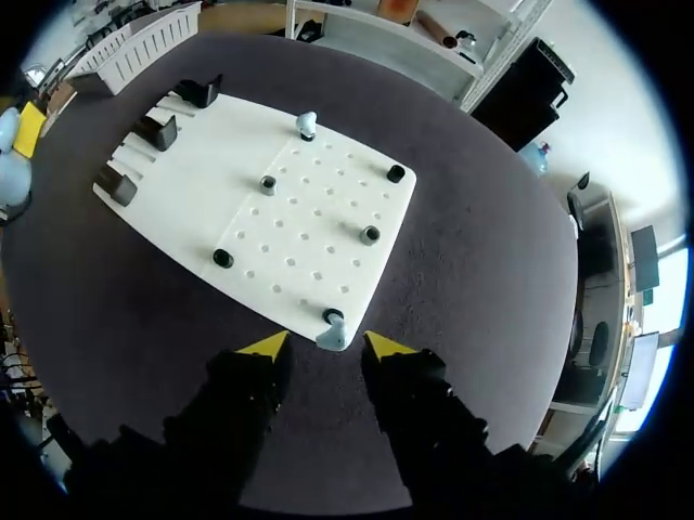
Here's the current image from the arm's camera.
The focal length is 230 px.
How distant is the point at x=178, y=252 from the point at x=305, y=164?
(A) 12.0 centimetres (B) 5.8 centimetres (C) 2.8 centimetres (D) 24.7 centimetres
A
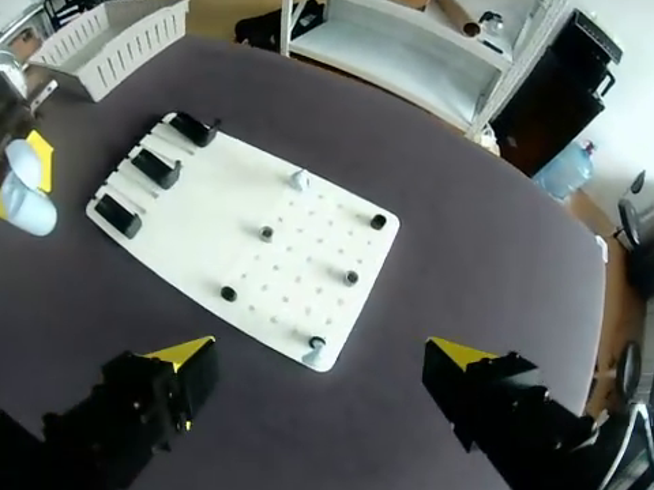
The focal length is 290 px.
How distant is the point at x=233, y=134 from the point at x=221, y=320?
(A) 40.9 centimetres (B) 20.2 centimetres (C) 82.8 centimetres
B
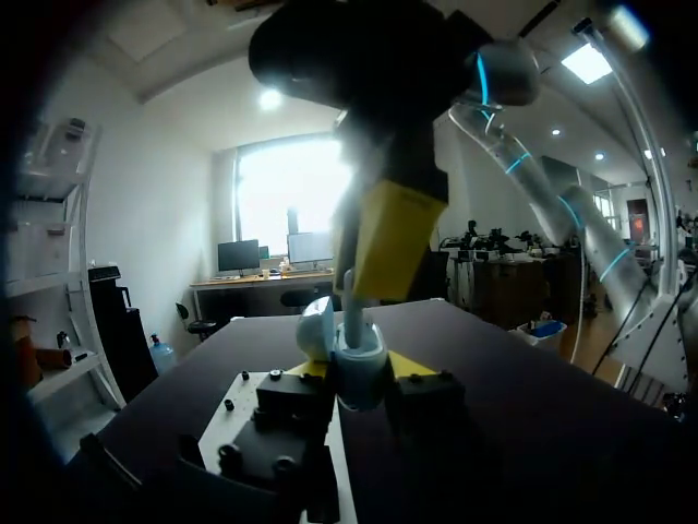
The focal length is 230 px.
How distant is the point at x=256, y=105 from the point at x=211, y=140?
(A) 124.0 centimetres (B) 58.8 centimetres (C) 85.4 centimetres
C
